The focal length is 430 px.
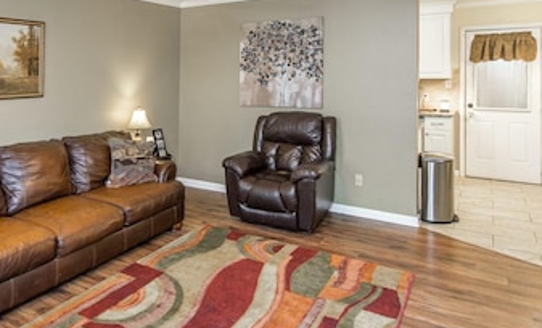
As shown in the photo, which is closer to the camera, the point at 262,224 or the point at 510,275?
the point at 510,275

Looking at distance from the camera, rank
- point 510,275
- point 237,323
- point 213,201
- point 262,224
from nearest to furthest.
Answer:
point 237,323, point 510,275, point 262,224, point 213,201

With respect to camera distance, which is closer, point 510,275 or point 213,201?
point 510,275

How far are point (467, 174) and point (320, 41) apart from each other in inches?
139

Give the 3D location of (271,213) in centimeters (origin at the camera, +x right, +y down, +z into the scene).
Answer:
(-3, 45, 428)

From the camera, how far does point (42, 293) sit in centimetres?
285

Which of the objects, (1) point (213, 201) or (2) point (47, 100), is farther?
(1) point (213, 201)

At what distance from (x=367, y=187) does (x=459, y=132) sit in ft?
9.21

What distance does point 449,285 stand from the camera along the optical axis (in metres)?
3.41

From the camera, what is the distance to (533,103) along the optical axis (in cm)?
641

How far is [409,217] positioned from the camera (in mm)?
4697

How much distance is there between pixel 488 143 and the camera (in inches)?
266

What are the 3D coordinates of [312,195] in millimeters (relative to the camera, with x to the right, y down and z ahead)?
(359, 268, 4143)

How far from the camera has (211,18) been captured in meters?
5.36

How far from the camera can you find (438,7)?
19.4ft

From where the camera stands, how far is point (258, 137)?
194 inches

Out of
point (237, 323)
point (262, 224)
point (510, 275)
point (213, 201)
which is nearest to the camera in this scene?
point (237, 323)

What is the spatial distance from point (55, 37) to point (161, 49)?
5.19ft

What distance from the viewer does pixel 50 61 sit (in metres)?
3.86

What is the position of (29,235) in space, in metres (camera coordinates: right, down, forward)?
(-1.58, 0.46, 2.67)

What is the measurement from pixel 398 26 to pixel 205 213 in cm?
283

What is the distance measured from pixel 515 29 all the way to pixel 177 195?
17.4 feet

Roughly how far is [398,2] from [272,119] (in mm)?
1786
